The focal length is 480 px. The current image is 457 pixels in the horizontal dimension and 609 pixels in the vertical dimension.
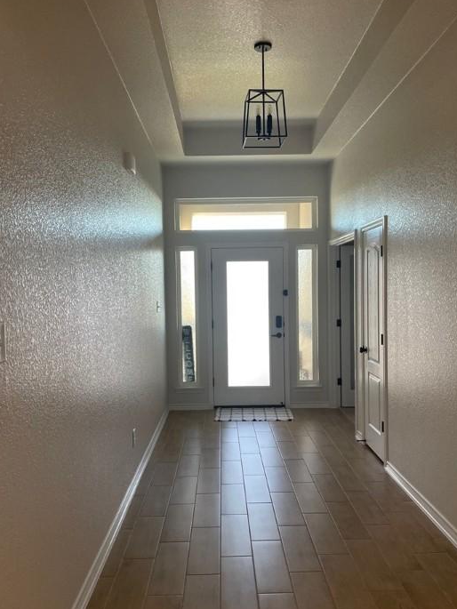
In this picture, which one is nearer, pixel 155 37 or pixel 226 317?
pixel 155 37

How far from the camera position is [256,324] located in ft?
19.3

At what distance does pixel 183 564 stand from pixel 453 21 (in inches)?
127

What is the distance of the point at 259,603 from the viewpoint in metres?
2.17

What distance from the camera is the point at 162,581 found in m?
2.35

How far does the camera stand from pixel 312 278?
19.3 feet

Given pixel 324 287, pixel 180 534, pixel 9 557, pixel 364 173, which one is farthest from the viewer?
pixel 324 287

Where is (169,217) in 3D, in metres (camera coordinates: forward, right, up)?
(5.78, -0.71, 1.04)

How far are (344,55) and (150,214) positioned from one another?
2.17m

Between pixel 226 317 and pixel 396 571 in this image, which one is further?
pixel 226 317

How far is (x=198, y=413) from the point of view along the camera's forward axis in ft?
18.6

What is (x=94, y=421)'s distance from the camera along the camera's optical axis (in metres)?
2.47

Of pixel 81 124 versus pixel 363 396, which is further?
pixel 363 396

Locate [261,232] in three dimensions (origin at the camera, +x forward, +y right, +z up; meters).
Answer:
(5.86, 0.40, 0.87)

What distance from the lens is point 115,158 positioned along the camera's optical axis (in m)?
3.09

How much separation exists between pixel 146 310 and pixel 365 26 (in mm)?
2716

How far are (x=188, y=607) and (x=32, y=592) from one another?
826 millimetres

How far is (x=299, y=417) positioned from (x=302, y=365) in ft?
2.39

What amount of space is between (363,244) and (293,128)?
165 centimetres

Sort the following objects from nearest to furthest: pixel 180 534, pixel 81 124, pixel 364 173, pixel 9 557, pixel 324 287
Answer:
1. pixel 9 557
2. pixel 81 124
3. pixel 180 534
4. pixel 364 173
5. pixel 324 287

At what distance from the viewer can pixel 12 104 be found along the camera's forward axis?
155 cm

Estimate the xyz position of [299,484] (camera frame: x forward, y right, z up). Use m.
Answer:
(3.52, 0.52, -1.33)

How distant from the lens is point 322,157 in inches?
214
